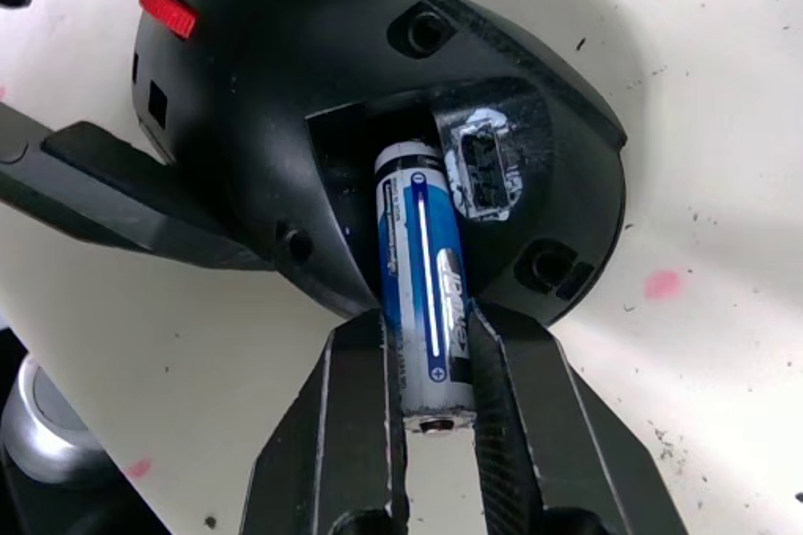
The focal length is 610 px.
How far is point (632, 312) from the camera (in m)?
0.11
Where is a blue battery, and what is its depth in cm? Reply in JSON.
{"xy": [425, 291], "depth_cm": 9.4}
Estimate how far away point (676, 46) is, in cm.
10.6
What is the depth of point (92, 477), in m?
0.32
